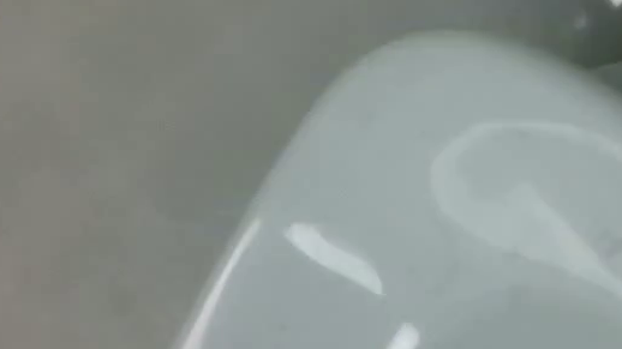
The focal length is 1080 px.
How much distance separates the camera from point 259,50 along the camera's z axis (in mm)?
286

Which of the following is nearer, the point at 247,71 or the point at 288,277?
the point at 288,277

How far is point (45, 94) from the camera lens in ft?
1.00

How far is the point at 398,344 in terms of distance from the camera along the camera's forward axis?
165mm

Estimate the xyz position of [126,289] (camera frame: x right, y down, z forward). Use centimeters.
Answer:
(-4.9, 3.1, 29.4)

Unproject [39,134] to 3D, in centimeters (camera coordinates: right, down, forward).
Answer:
(-7.2, -1.0, 30.4)

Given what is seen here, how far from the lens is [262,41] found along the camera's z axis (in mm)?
286

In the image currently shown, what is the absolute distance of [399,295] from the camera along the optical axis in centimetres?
16.4

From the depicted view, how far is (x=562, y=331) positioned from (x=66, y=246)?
18.4 cm

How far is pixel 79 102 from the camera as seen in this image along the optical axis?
0.30 m

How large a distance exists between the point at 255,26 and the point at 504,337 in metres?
0.15

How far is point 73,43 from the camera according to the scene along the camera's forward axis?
0.30 m

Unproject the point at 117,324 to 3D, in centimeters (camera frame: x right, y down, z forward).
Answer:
(-5.1, 4.0, 29.4)

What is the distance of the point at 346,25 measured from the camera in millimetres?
280

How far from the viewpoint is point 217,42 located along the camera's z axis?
0.951 ft

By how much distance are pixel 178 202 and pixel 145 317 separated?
32 mm

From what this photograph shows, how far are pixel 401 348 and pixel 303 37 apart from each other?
0.439ft

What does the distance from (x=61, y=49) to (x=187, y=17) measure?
37mm

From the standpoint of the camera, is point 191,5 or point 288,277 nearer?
point 288,277

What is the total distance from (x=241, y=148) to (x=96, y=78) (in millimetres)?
45
